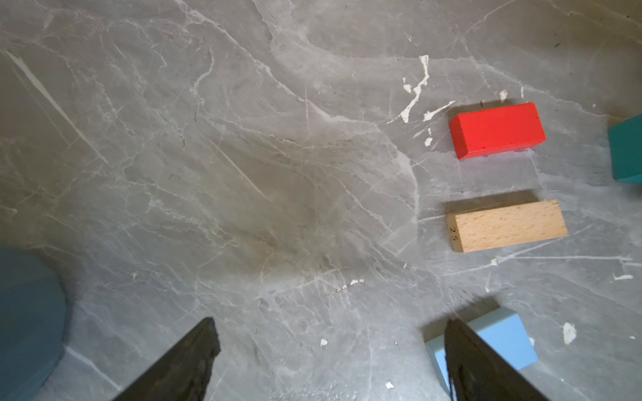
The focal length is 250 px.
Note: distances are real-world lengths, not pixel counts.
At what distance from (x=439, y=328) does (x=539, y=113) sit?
176 mm

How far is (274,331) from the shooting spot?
0.559 feet

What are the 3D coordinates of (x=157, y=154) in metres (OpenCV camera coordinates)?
(-0.124, -0.033, 0.191)

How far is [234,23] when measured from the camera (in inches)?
8.23

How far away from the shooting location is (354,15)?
0.209 meters

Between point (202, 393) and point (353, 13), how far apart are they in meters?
0.254

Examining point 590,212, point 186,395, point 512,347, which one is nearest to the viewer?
point 186,395

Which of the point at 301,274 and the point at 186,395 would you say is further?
the point at 301,274

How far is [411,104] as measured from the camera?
0.196 meters

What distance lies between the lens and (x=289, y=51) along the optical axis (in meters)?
0.204

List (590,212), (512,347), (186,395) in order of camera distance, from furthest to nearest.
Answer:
(590,212), (512,347), (186,395)

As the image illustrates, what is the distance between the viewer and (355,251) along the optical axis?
0.584 feet

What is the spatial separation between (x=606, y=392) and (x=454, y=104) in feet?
0.683

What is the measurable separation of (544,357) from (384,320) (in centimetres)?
10.8

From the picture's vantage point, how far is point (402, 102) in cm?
19.6

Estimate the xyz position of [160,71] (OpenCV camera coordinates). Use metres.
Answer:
(-0.130, -0.098, 0.202)

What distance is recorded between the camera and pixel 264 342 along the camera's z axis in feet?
0.556

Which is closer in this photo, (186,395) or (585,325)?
(186,395)

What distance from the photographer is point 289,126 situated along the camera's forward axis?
0.636ft

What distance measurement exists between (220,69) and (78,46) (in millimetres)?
118

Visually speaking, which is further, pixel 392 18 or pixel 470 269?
pixel 392 18

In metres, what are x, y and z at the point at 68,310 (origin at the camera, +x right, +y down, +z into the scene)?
(-0.170, 0.069, 0.174)

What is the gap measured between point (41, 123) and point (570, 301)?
407 mm
